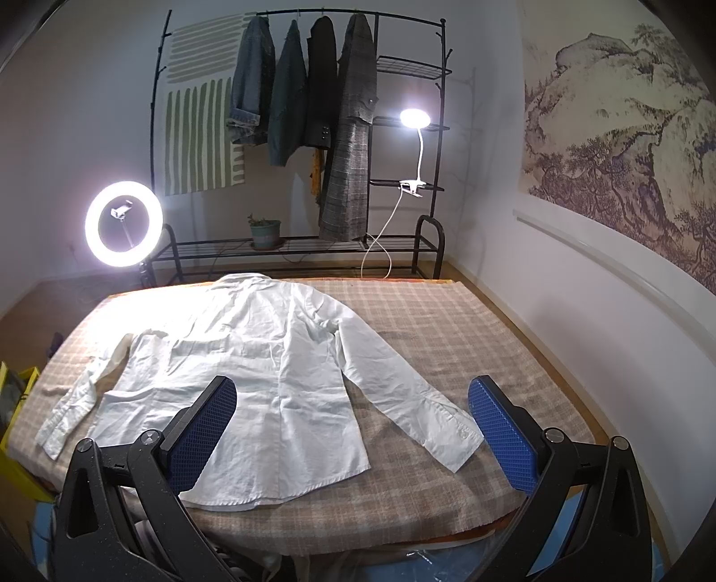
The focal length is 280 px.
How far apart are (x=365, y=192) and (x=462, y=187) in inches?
32.02

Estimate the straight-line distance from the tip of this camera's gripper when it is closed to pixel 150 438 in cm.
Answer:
9.5

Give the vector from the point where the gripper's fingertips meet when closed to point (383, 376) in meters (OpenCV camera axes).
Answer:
(0.045, 0.087, 0.282)

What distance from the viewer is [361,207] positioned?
1071mm

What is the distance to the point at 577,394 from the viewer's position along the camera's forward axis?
719 millimetres

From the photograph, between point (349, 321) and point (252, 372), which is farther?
point (349, 321)

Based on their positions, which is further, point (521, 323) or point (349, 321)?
point (521, 323)

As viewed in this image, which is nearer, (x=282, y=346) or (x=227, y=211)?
(x=282, y=346)

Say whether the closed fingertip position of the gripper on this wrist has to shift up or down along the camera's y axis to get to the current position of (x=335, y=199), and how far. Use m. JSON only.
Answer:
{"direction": "up", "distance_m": 0.387}

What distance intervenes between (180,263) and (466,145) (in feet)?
5.936

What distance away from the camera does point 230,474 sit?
9.59 inches

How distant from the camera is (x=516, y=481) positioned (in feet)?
0.200

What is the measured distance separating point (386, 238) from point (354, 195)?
505mm

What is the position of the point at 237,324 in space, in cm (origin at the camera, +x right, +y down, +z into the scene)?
(-22.8, 5.6, 51.3)

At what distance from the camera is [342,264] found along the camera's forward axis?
62.87 inches

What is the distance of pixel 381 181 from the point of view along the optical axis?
3.786 ft

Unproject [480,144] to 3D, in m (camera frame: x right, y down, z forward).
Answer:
(0.715, -0.849, 1.254)

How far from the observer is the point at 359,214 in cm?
107.2

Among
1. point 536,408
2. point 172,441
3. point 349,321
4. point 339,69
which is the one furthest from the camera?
point 339,69

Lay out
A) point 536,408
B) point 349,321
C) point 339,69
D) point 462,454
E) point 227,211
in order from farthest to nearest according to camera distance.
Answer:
point 227,211, point 339,69, point 349,321, point 536,408, point 462,454

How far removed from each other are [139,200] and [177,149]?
21.26 inches

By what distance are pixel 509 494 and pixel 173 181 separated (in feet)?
4.714

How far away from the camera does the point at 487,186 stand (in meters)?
1.278

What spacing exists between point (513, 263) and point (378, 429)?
3.734ft

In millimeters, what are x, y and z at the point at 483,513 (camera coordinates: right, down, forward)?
(147, 244, 211)

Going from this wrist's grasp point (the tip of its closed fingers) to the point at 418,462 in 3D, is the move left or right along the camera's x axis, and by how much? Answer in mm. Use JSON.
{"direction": "right", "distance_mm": 78}

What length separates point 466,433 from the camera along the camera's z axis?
296mm
